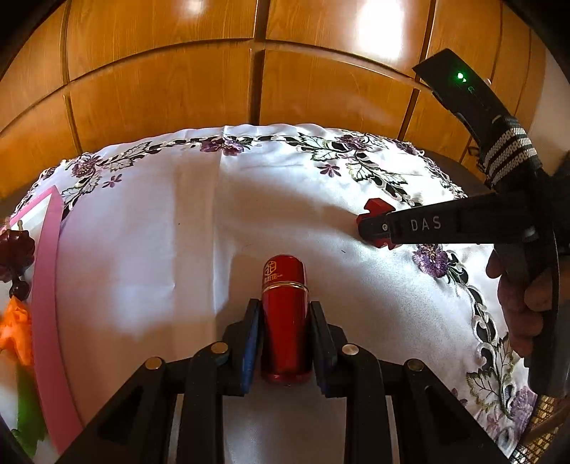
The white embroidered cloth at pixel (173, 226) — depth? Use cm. It's roughly 15.8 cm from the lens.
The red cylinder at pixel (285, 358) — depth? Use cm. It's roughly 8.8 cm from the lens.
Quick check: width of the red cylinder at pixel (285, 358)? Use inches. Best guess: 0.8 in.
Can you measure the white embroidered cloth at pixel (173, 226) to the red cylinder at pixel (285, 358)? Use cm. My estimate is 13.1 cm.
